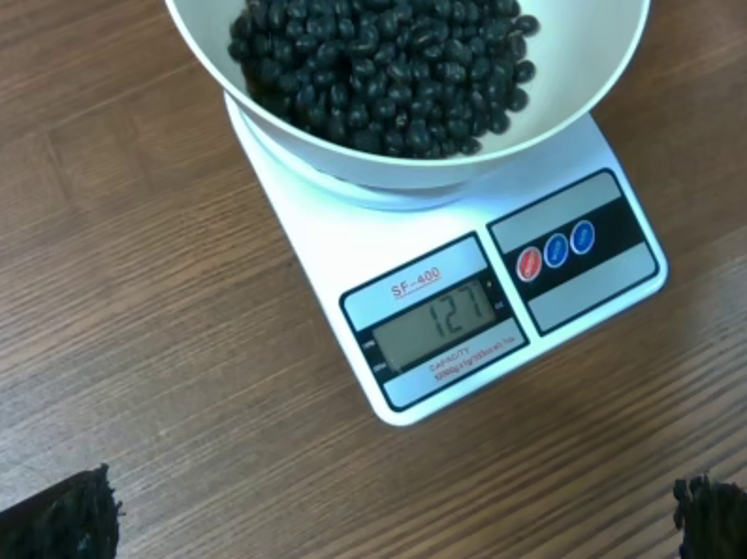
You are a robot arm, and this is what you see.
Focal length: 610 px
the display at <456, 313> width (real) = 2 centimeters
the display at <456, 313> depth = 27 centimeters
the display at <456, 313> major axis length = 5 centimeters
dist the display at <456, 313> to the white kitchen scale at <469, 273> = 2 centimeters
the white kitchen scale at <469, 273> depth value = 27 centimeters
